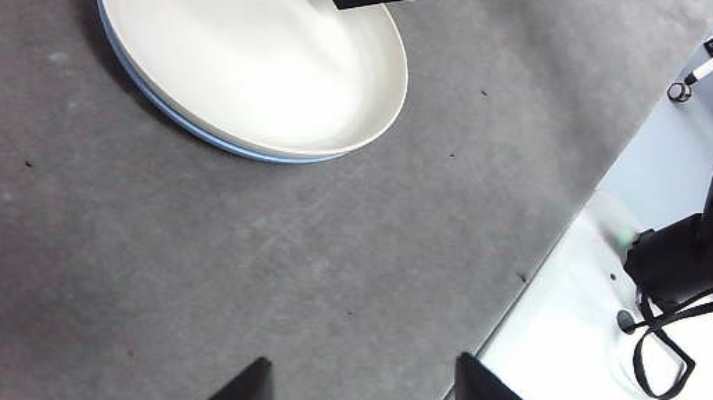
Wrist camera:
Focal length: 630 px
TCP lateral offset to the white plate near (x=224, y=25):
left by 9.3 cm
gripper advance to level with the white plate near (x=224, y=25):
32.6 cm
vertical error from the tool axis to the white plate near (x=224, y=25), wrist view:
up by 4.8 cm
